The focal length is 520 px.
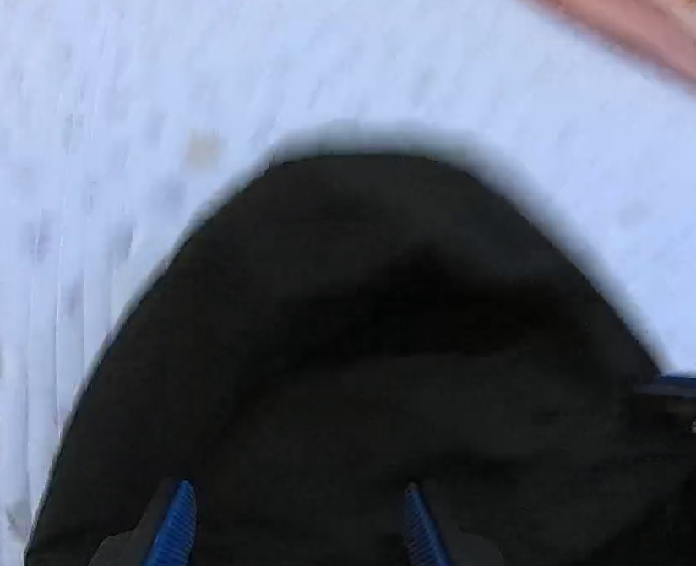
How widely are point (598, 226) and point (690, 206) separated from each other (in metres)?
0.257

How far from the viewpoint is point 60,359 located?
17.3 centimetres

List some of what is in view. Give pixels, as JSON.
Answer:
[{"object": "black hooded garment", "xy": [399, 367]}]

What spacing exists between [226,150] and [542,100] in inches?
14.00

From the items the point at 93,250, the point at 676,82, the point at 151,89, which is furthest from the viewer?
the point at 676,82

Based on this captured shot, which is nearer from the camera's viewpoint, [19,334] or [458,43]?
[19,334]

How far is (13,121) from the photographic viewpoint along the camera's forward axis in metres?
0.232

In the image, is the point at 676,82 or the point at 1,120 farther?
the point at 676,82

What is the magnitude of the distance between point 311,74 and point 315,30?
0.245 ft

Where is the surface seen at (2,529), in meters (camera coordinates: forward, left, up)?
(0.131, 0.114, -0.079)

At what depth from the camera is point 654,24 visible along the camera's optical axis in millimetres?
806

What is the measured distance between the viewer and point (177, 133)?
0.867 feet

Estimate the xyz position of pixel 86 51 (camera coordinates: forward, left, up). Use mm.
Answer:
(284, 163, 155)

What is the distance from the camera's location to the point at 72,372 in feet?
0.564

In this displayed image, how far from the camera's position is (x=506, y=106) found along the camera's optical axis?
43.3 centimetres

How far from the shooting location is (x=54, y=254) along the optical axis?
197mm

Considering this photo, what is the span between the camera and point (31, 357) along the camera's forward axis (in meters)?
0.168

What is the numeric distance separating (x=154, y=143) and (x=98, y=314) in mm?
108
